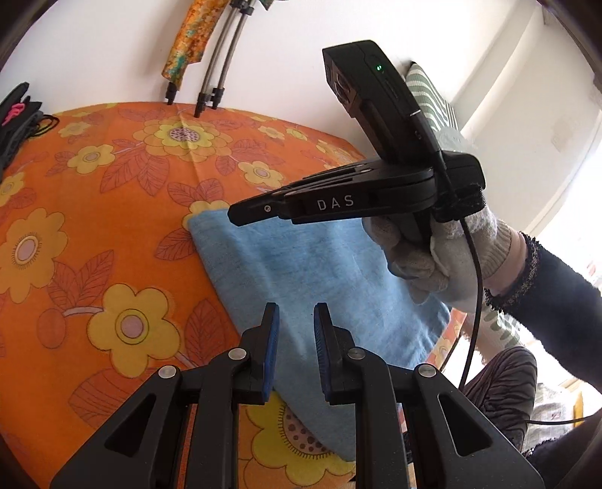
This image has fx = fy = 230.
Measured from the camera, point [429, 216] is 0.139 m away.
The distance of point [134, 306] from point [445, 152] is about 0.223 m.
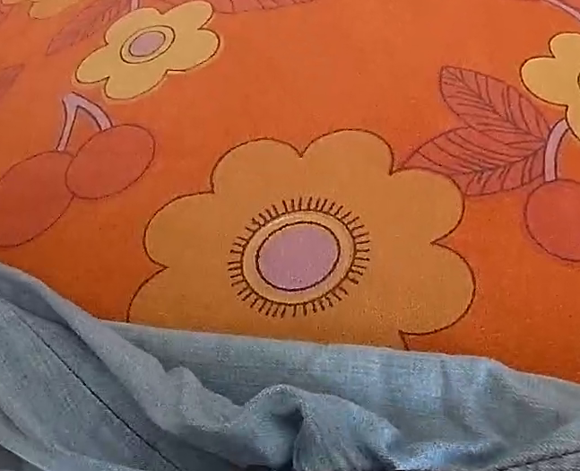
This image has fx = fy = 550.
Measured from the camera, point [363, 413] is 0.125 m away.
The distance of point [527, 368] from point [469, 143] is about 0.085 m.
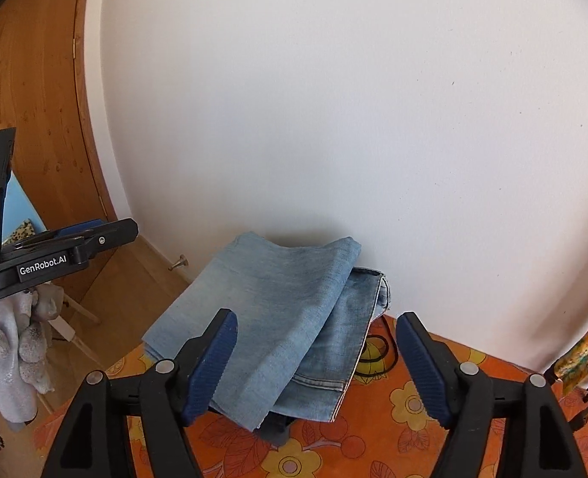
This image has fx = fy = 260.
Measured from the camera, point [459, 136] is 0.210 m away.
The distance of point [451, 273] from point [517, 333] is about 0.145 m.
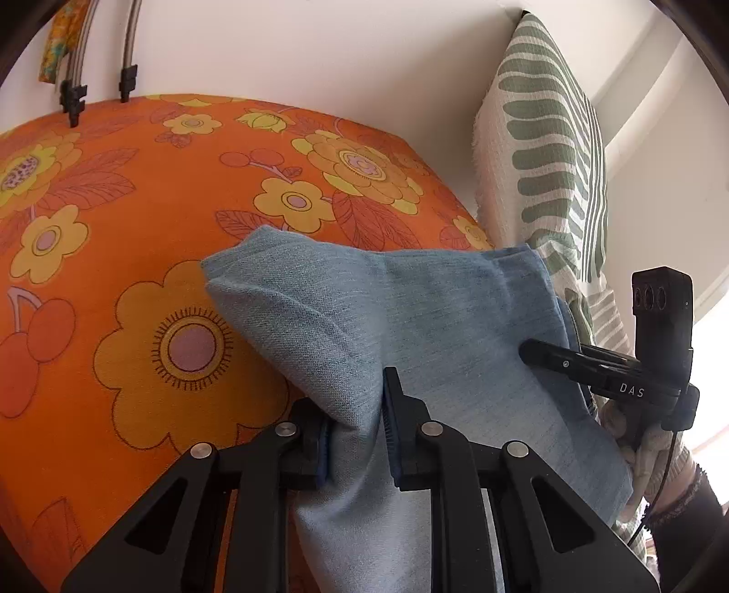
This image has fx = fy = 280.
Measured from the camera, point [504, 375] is 0.168 m away.
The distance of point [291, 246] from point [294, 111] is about 0.367 m.
